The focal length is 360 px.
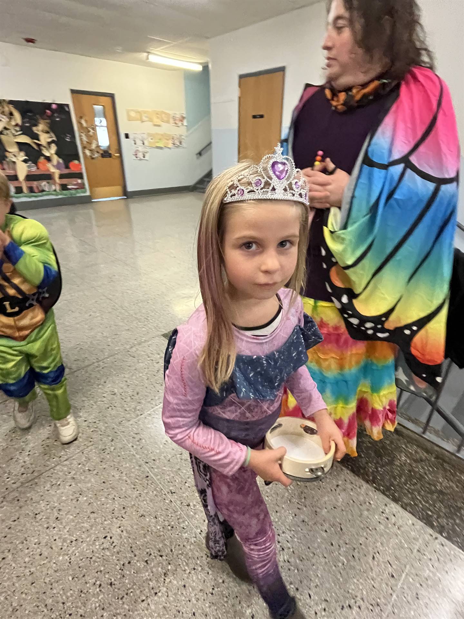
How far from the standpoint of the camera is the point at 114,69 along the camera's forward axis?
6.93 metres

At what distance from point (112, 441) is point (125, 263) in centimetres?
241

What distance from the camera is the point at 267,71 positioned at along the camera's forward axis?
4.93 metres

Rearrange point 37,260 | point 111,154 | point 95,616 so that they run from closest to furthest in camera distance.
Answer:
point 95,616
point 37,260
point 111,154

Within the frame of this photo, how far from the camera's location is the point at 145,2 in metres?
4.08

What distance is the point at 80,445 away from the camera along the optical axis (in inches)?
60.1

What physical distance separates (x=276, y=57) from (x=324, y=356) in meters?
5.02

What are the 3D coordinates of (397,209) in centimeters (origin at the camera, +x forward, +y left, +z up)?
(88, -41, 25)

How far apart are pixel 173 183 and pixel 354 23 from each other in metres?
8.19

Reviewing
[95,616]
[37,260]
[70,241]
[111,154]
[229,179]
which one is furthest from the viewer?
[111,154]

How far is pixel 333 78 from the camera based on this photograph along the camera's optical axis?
3.24 feet

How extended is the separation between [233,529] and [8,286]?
1086mm

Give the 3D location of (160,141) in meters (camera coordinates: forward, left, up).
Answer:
(7.97, 1.59, 3.73)

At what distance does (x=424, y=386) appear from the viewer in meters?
1.19

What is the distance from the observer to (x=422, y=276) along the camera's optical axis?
3.05ft

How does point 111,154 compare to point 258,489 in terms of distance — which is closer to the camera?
point 258,489

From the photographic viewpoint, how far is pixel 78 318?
2.51 m

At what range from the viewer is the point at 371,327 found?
103 cm

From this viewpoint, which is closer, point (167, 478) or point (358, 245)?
point (358, 245)

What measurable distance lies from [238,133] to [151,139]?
2.83 metres

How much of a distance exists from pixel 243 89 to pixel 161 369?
199 inches

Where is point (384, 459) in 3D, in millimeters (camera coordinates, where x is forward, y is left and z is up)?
(1487, -632, -621)
